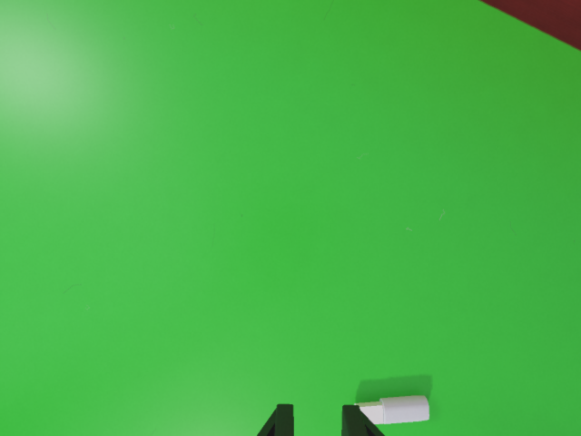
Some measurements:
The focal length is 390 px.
Q: From the gripper's perspective, how far above or below its aim is the spot at pixel x=373, y=44?
A: up 172 millimetres
Q: tcp to the plug along the approach axis, how far
A: 117 millimetres
Q: Determine whether the spot at pixel x=421, y=373 is within 90 millimetres of the end-effector fingertips.
A: no
Q: For the plug, what's the left/right correction for the gripper?
A: right 61 millimetres
Q: Measure how far the spot at pixel x=239, y=320 is from the gripper's fingertips.
A: 131 millimetres
Q: Is the gripper going to be short of the spot at pixel x=373, y=44 even after moving 80 millimetres in the direction it points?
A: yes
